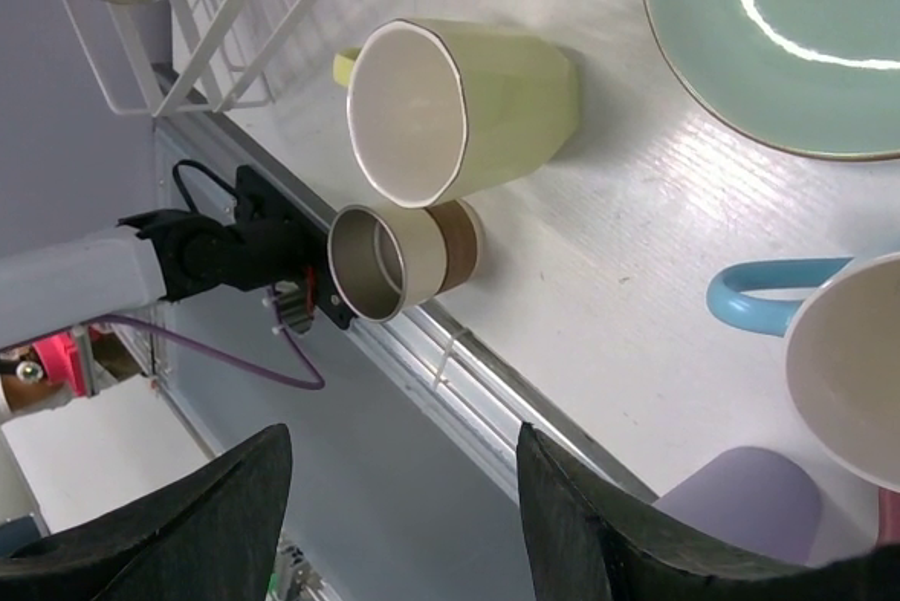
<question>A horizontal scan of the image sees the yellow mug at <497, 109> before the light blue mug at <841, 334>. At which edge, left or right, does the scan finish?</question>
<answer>Right.</answer>
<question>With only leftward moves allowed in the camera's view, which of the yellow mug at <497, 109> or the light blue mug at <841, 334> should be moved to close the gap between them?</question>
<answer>The light blue mug.</answer>
